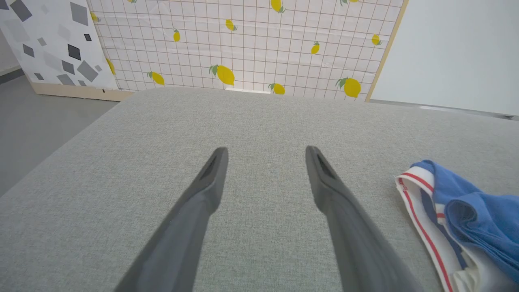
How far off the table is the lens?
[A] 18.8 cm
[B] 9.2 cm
[A]
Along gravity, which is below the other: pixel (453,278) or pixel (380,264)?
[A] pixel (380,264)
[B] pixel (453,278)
[B]
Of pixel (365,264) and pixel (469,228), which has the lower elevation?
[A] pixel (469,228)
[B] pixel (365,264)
[A]
